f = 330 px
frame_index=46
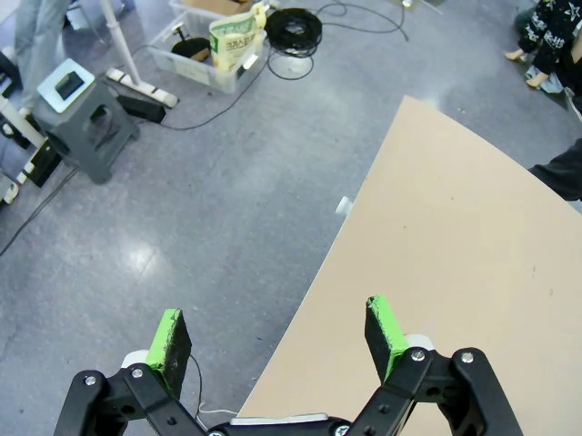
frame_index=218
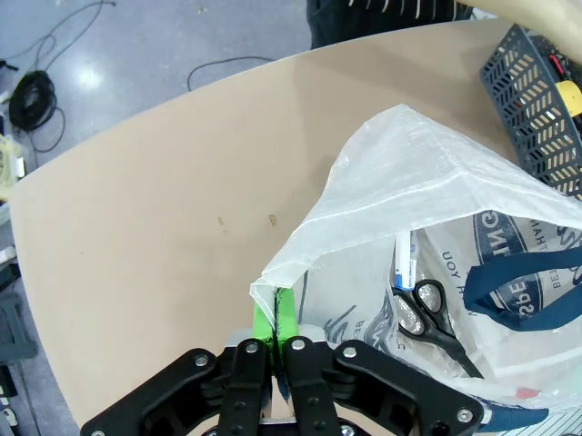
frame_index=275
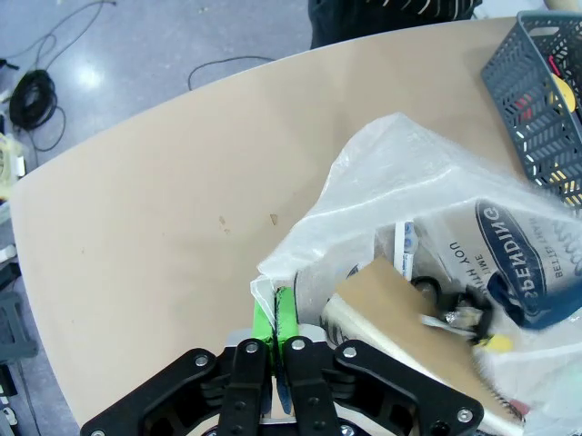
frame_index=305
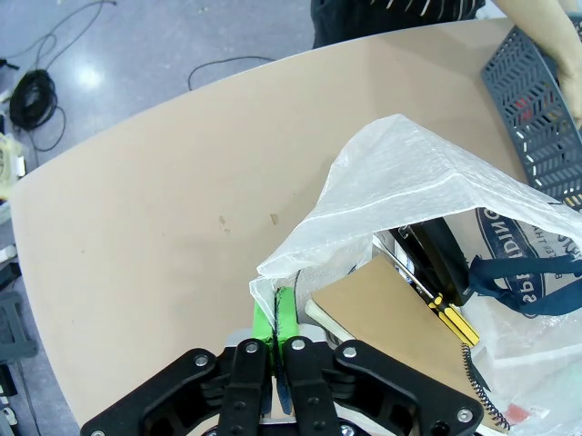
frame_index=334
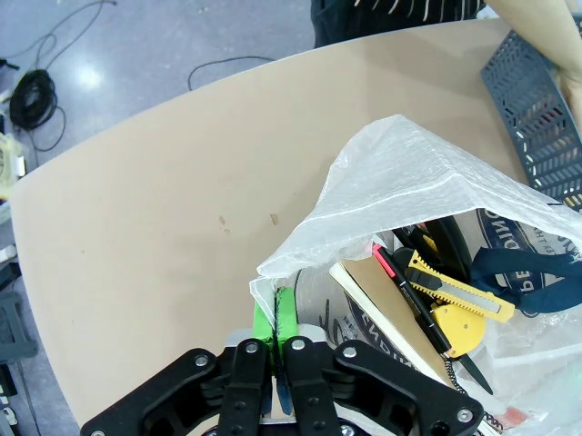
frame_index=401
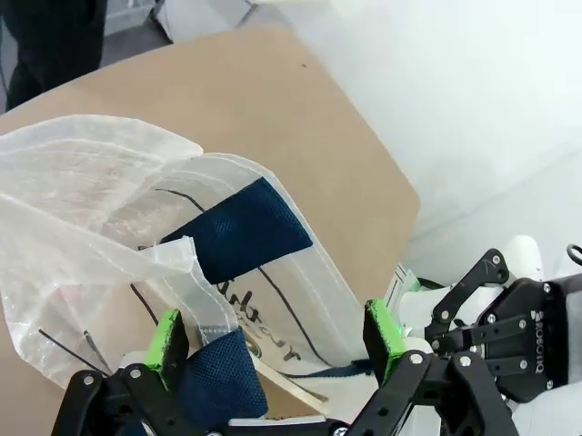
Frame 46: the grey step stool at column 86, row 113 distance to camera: 1.17 meters
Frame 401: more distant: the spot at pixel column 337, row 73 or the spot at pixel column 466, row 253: The spot at pixel column 466, row 253
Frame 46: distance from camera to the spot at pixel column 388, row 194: 0.45 meters
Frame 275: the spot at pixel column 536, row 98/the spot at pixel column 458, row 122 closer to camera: The spot at pixel column 536, row 98
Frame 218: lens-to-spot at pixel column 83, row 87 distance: 1.37 meters
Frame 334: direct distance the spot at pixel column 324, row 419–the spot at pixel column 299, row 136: 0.34 meters
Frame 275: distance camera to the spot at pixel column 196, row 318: 0.35 meters
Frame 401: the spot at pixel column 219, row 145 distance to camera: 0.47 meters
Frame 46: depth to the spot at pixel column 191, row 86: 1.65 meters
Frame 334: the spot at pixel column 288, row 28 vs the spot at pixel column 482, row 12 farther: The spot at pixel column 288, row 28
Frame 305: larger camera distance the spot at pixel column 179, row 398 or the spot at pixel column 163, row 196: The spot at pixel column 163, row 196
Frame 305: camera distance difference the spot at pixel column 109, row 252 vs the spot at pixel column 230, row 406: 0.28 meters
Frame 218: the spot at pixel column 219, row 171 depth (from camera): 0.37 meters
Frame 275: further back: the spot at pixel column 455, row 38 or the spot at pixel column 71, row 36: The spot at pixel column 71, row 36
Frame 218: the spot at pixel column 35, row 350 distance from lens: 1.33 meters
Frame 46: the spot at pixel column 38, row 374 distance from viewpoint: 1.20 meters
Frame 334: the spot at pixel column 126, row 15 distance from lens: 1.40 meters
